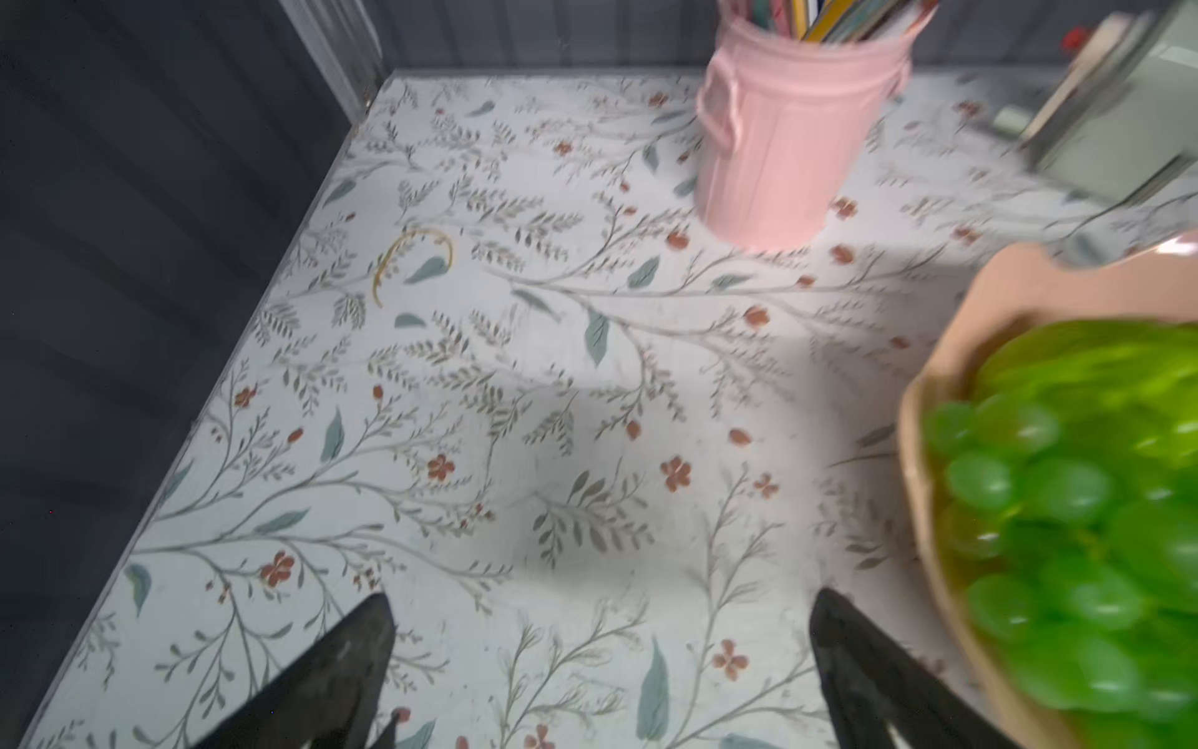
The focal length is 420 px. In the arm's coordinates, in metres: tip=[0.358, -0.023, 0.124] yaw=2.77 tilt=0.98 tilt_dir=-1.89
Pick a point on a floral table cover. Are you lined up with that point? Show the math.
Floral table cover: at (546, 417)
Going straight down, the gripper lands at: (616, 623)
Error right in the image ≈ -0.037 m
Error up in the image ≈ 0.097 m
Image right, in the arm's axes = (cos(yaw), sin(yaw)) = (cos(2.77), sin(2.77)) = (-0.932, 0.363)
Image up, in the arm's axes = (-sin(yaw), cos(yaw)) = (-0.363, -0.932)
Move = error right × image right + error up × image up = -0.037 × (-0.932, 0.363) + 0.097 × (-0.363, -0.932) = (-0.001, -0.104) m
New position = tip + move = (0.358, -0.023) + (-0.001, -0.104) = (0.357, -0.127) m
Length of the move = √((-0.001)² + (-0.104)²) = 0.104 m
Lined up (within 0.02 m)? 0.104 ≥ 0.02, so no
